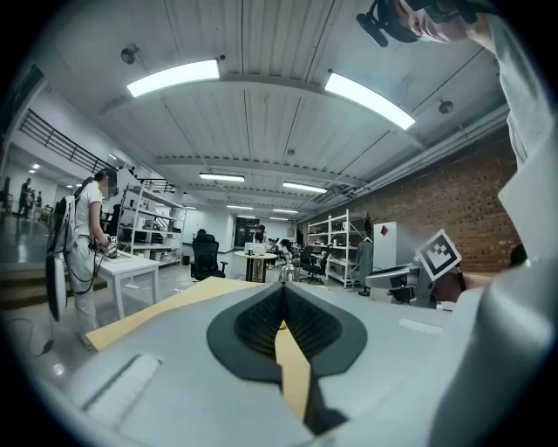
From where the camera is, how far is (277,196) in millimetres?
4679

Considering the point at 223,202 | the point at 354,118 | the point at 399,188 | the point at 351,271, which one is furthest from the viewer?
the point at 223,202

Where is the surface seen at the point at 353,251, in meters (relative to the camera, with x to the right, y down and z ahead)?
(2.038, 0.886, 3.310)

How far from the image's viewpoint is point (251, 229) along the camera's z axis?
5438mm

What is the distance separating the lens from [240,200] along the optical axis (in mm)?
5024

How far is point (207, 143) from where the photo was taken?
7.244 ft

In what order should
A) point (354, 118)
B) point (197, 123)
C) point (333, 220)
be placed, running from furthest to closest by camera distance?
point (333, 220) → point (197, 123) → point (354, 118)

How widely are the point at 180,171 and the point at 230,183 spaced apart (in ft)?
5.32

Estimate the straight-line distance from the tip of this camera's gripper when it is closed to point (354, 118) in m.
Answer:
2.29

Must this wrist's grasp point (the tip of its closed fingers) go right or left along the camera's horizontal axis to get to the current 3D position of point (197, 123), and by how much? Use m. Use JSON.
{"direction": "left", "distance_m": 1.382}

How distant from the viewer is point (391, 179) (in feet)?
7.37

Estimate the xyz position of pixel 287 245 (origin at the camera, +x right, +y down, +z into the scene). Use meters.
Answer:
(0.278, 1.026, 4.969)

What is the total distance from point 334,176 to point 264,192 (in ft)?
8.09

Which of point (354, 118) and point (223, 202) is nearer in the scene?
point (354, 118)

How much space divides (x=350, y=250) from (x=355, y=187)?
5.939 feet

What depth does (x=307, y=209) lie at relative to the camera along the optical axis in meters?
5.19

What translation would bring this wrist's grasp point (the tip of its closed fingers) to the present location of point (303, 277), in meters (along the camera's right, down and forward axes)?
(0.675, 1.618, 3.443)

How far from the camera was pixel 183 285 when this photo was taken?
223.8 centimetres

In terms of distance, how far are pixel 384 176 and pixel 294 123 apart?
6.913ft

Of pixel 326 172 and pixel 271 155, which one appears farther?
pixel 326 172

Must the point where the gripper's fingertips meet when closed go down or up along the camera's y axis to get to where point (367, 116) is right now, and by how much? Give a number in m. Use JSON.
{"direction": "up", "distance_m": 1.512}

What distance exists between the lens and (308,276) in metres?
3.56

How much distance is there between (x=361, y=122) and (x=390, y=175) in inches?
51.77

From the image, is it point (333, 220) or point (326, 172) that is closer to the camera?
point (326, 172)

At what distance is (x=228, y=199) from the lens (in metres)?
4.94

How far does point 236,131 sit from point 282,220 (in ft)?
13.69

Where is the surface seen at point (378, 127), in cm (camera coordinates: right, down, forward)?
(153.3, -141.8, 150.1)
